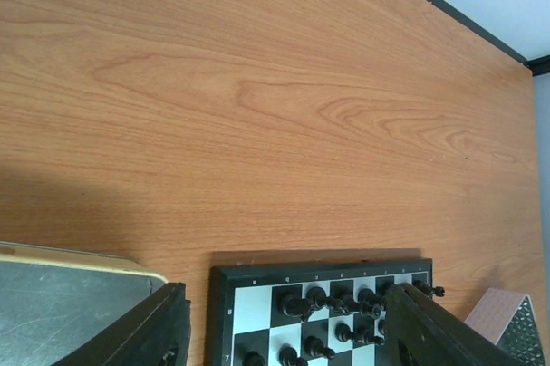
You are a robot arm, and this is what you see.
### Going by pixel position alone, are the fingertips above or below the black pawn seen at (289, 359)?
The fingertips appear above the black pawn seen at (289, 359) in the picture.

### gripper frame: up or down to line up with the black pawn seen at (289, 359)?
The gripper should go down.

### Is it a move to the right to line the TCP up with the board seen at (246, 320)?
No.

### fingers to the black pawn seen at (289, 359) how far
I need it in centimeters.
20.9 cm.

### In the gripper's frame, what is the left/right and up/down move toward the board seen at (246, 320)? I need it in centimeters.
Move 3.0 cm left and 13.5 cm down.

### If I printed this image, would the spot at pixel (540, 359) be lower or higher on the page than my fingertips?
In the image, the spot at pixel (540, 359) appears lower than the fingertips.

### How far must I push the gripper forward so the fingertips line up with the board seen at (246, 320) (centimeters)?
12.2 cm more.

